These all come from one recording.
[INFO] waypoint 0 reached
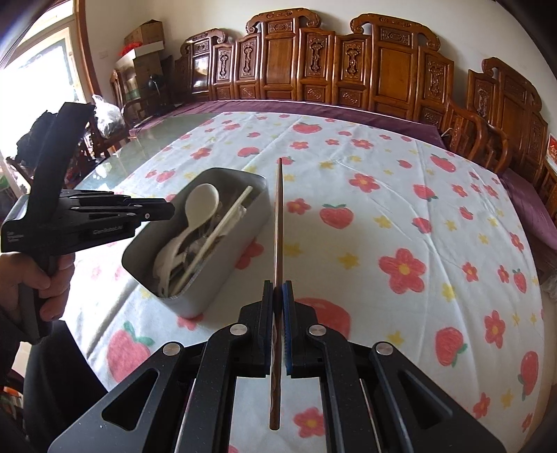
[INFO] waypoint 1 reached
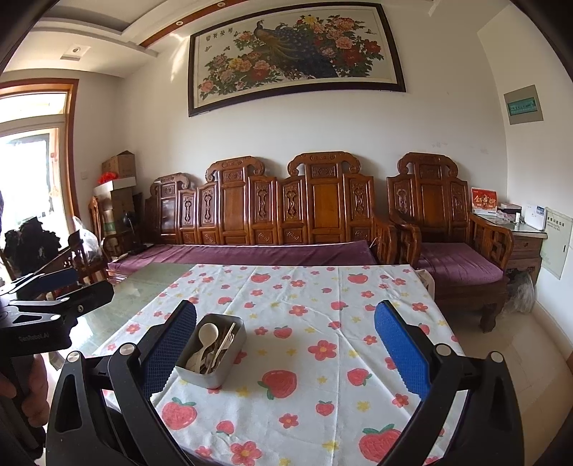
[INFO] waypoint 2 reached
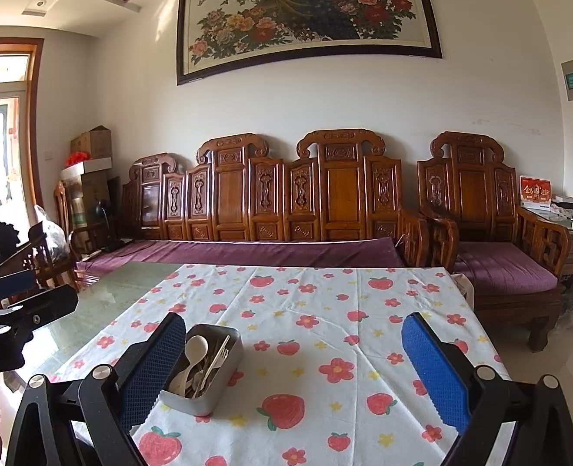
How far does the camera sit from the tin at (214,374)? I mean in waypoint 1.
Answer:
374 mm
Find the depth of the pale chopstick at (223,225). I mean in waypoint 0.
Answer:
275 mm
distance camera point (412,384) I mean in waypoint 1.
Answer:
65 mm
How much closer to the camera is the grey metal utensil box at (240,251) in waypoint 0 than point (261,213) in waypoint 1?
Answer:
1379 mm
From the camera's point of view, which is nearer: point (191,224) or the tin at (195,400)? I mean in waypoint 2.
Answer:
The tin at (195,400)
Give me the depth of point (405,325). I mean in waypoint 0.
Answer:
192 mm
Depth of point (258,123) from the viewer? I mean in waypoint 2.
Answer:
1627 mm
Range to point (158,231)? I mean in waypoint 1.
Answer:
1899 mm
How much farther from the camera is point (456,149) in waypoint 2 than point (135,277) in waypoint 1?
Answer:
370 mm
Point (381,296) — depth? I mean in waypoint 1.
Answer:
670 mm
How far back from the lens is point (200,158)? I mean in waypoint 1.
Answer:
1735 mm
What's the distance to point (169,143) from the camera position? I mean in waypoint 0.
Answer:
581 mm
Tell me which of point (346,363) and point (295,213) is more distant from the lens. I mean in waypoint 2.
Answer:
Point (295,213)
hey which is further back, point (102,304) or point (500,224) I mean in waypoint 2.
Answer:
Point (500,224)
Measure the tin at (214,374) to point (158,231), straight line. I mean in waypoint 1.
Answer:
1914 mm
